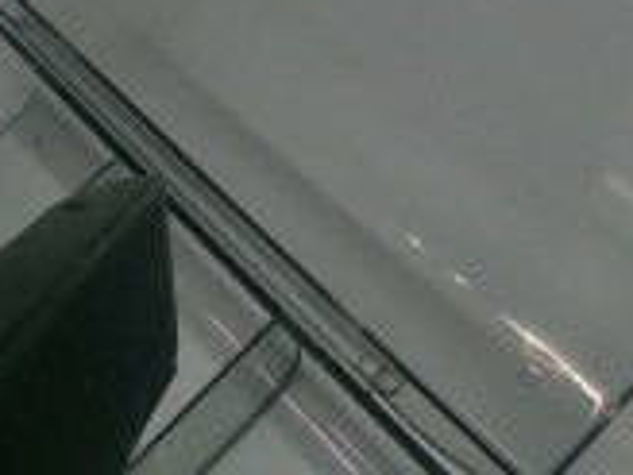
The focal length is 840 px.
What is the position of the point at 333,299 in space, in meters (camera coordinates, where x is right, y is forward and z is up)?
(0.005, 0.196, -0.014)

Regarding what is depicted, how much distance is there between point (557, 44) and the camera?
8.08 inches

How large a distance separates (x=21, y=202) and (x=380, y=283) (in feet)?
0.335

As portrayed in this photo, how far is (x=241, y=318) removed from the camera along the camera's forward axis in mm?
200

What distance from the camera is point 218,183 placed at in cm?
21.8

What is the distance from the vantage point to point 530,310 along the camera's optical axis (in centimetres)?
18.1

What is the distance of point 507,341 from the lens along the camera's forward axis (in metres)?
0.180

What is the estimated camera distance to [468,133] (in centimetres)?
20.2

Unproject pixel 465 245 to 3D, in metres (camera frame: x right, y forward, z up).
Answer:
(0.035, 0.191, -0.002)

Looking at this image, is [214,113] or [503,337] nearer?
[503,337]

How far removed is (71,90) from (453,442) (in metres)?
0.109

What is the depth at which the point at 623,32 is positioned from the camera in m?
0.201

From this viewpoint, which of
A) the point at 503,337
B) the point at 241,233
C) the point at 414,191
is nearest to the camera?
the point at 241,233

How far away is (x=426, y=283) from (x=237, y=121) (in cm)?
7.0

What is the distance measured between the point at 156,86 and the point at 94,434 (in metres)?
0.172

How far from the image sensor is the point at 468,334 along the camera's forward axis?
0.602ft

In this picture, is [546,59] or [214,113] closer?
[546,59]

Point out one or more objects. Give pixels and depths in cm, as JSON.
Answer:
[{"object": "lid", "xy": [422, 90], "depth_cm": 21.1}]
